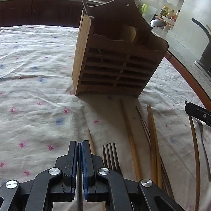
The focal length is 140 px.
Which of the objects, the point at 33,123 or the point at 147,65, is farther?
the point at 147,65

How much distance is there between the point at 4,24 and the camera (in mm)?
872

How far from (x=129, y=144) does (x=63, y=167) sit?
155 millimetres

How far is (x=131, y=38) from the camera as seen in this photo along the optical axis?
0.19m

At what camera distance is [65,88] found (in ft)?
0.81

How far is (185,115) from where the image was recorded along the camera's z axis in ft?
1.09

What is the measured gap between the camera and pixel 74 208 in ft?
0.42

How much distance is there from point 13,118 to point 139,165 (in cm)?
20.1

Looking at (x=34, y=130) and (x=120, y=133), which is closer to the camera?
(x=34, y=130)

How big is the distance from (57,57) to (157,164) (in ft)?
1.01

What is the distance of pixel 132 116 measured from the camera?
0.844ft

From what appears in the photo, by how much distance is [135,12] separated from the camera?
8.31 inches

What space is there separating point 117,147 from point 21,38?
1.298ft

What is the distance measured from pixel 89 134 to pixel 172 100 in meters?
0.27

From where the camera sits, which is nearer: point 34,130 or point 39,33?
point 34,130

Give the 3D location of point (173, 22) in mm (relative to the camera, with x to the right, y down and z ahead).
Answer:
(598, -668, 889)

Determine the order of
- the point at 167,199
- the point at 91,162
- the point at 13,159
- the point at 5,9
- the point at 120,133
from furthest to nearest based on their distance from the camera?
the point at 5,9, the point at 120,133, the point at 13,159, the point at 91,162, the point at 167,199

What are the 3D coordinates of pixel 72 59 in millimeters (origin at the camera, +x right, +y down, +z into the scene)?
(-78, -113, 319)

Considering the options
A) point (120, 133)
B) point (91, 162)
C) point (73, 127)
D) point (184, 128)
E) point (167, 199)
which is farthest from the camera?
point (184, 128)

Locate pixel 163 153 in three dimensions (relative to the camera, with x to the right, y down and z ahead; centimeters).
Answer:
(10.9, 8.4, 22.7)

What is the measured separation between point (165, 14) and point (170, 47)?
81.8 cm

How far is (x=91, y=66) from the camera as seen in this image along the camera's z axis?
20.9cm

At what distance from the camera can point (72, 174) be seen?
7.0 centimetres
